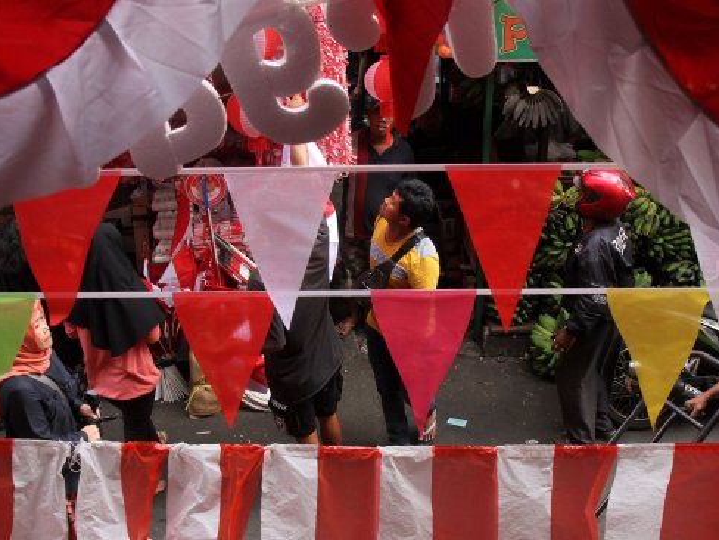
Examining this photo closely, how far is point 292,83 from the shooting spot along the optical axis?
6.95 feet

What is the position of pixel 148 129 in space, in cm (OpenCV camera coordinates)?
(-41, -27, 174)

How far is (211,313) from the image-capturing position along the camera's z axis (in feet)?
11.9

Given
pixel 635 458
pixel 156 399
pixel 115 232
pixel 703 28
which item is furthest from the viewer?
pixel 156 399

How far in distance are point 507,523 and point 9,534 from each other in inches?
83.9

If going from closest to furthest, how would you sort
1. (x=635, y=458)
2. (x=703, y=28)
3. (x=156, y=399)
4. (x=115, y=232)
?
1. (x=703, y=28)
2. (x=635, y=458)
3. (x=115, y=232)
4. (x=156, y=399)

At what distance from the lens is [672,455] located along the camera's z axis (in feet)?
11.8

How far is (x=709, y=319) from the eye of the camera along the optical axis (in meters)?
6.05

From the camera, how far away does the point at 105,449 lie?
382 cm

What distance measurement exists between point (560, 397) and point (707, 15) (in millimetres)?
4300

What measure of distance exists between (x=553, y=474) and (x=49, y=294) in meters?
2.10

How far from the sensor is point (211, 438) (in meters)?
6.20

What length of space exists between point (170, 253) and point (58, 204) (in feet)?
11.8

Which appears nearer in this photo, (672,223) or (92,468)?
(92,468)

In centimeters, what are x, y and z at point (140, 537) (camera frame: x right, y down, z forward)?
(-93, 114, 386)

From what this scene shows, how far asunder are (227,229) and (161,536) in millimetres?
2243

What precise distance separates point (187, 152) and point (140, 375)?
10.1 ft

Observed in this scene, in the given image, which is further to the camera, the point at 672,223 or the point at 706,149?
the point at 672,223

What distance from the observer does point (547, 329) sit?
6838mm

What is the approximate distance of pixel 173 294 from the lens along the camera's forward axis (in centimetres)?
353

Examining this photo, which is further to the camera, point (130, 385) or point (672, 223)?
point (672, 223)

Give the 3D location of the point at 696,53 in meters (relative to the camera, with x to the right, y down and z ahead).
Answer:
(0.71, -0.45, 1.84)

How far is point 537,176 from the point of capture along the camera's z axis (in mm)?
3239
